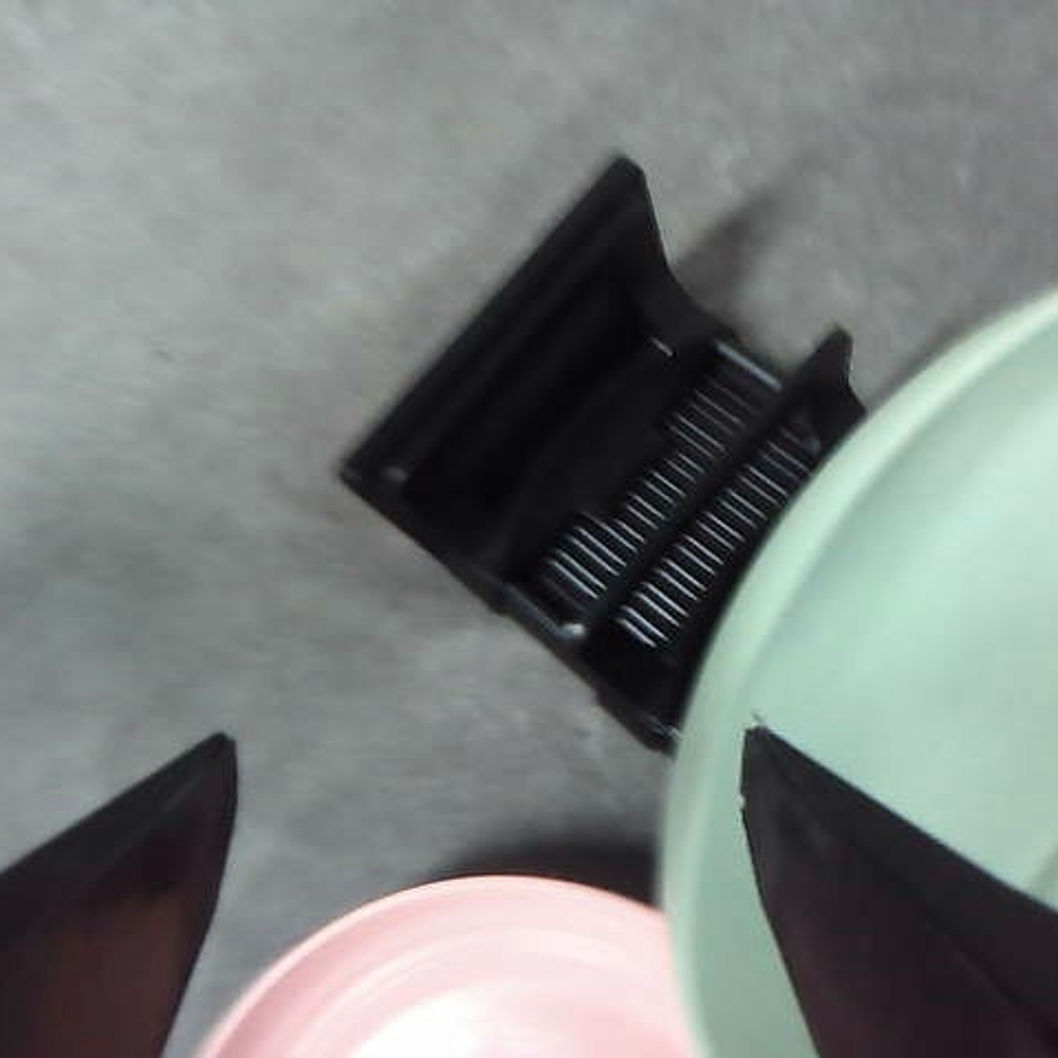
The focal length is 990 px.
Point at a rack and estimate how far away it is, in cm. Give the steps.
Pixel: (578, 463)
Edge pixels: (500, 611), (738, 338)
Size in the image = sqrt((738 - 500)^2 + (611 - 338)^2) = 362 px
Real size: about 11.2 cm
Depth = focal length * real size / size in the image = 990 * 11.2 / 362 = 30.6 cm
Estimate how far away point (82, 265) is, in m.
0.397
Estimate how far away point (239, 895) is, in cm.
31.9
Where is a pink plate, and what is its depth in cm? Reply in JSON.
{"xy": [468, 970], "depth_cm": 27.8}
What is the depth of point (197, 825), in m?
0.107
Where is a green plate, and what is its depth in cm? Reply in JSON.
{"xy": [953, 664], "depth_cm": 20.2}
